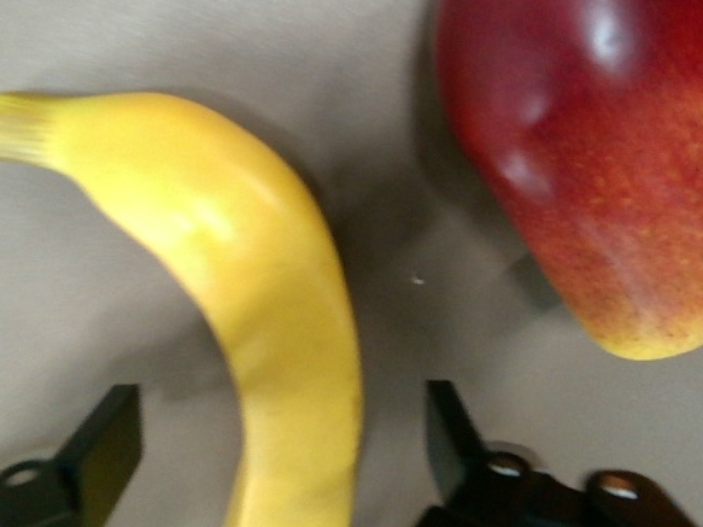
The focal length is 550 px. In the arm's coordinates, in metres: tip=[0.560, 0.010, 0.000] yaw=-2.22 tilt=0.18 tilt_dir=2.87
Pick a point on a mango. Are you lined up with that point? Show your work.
Mango: pixel (608, 115)
Spot straight below the gripper: (285, 400)
Error right in the image ≈ 0.065 m
Error up in the image ≈ 0.088 m
Image right, in the arm's axes = (cos(yaw), sin(yaw)) = (cos(-2.22), sin(-2.22)) = (-0.605, -0.797)
Image up, in the arm's axes = (-sin(yaw), cos(yaw)) = (0.797, -0.605)
Move = error right · image right + error up · image up = 0.065 · (-0.605, -0.797) + 0.088 · (0.797, -0.605) = (0.031, -0.105) m
Target = tip + move = (0.560, 0.010) + (0.031, -0.105) = (0.591, -0.095) m
Distance to move = √(0.031² + (-0.105)²) = 0.109 m
Lined up (within 0.02 m)? 0.109 ≥ 0.02, so no
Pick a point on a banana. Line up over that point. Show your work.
Banana: pixel (244, 273)
Spot straight below the gripper: (285, 400)
Error right in the image ≈ -0.007 m
Error up in the image ≈ 0.051 m
Image right, in the arm's axes = (cos(yaw), sin(yaw)) = (cos(-2.22), sin(-2.22)) = (-0.605, -0.797)
Image up, in the arm's axes = (-sin(yaw), cos(yaw)) = (0.797, -0.605)
Move = error right · image right + error up · image up = -0.007 · (-0.605, -0.797) + 0.051 · (0.797, -0.605) = (0.045, -0.025) m
Target = tip + move = (0.560, 0.010) + (0.045, -0.025) = (0.605, -0.015) m
Distance to move = √(0.045² + (-0.025)²) = 0.051 m
Already lined up (within 0.02 m)? 0.051 ≥ 0.02, so no
